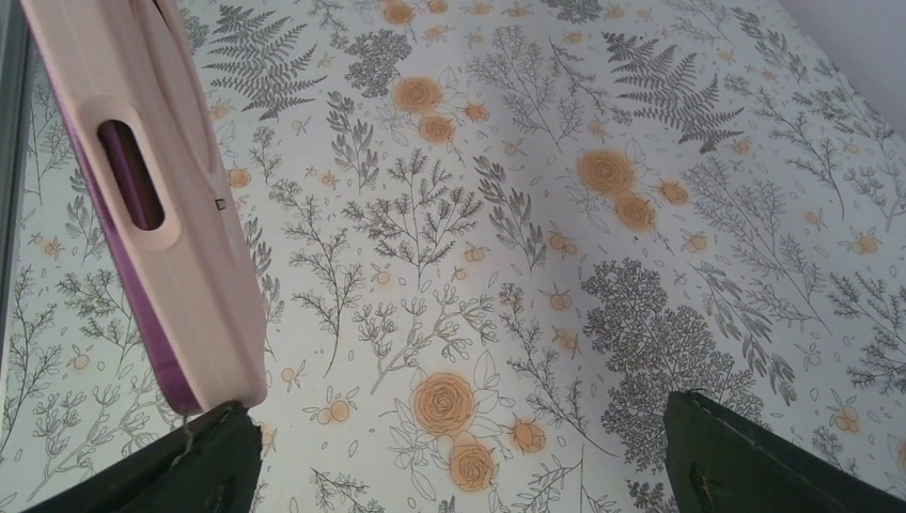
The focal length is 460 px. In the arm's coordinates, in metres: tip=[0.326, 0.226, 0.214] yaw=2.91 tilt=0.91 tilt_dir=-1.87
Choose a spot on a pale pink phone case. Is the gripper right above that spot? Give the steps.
Pale pink phone case: at (111, 42)
Going straight down, the gripper lands at: (441, 468)
Error right in the picture ~ -0.062 m
Error up in the picture ~ 0.052 m
Picture right, in the arm's axes = (cos(yaw), sin(yaw)) = (cos(2.91), sin(2.91)) = (-0.973, 0.230)
Picture up, in the arm's axes = (-sin(yaw), cos(yaw)) = (-0.230, -0.973)
Move = error right * picture right + error up * picture up = -0.062 * (-0.973, 0.230) + 0.052 * (-0.230, -0.973) = (0.048, -0.065) m
Goal = tip + move = (0.326, 0.226) + (0.048, -0.065) = (0.374, 0.161) m
Distance to move = sqrt(0.048**2 + (-0.065)**2) = 0.081 m
Lined up (within 0.02 m)? 0.081 >= 0.02, so no
